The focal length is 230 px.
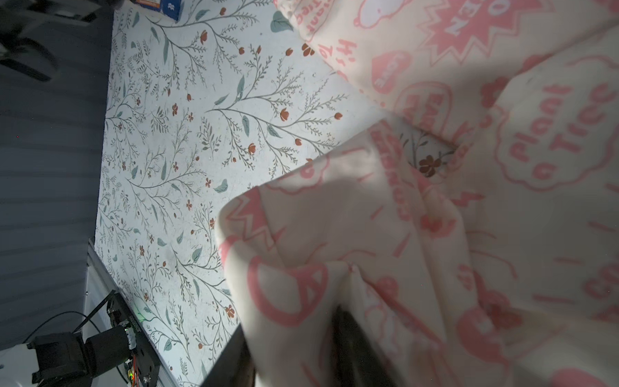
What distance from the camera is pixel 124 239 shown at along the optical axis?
45.3cm

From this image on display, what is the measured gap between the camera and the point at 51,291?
0.561 meters

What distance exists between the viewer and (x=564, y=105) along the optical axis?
0.327 ft

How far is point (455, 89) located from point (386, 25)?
57mm

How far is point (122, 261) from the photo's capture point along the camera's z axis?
45.9cm

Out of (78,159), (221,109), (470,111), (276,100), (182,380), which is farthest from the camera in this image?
(78,159)

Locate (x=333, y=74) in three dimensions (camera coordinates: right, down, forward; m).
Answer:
(0.020, -0.093, 0.196)

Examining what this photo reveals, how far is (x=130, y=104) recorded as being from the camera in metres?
0.428

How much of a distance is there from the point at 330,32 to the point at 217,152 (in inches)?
7.30

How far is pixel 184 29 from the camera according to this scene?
323 millimetres

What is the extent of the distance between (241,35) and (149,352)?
48.0 centimetres

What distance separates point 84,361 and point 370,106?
0.553m

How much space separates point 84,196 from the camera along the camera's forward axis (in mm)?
539

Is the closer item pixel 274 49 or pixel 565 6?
pixel 565 6

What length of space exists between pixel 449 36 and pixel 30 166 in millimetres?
728

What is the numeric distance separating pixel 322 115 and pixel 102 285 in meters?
0.661

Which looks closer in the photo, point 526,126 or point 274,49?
point 526,126

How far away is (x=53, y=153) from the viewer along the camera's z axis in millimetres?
472

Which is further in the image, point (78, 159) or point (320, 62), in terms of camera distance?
point (78, 159)

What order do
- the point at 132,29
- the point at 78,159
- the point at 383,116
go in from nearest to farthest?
the point at 383,116 → the point at 132,29 → the point at 78,159

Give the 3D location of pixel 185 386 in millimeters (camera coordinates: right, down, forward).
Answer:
(-186, 269, 339)

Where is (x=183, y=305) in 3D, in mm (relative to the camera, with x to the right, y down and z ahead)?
(-189, 156, 339)

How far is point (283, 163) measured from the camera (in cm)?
22.9
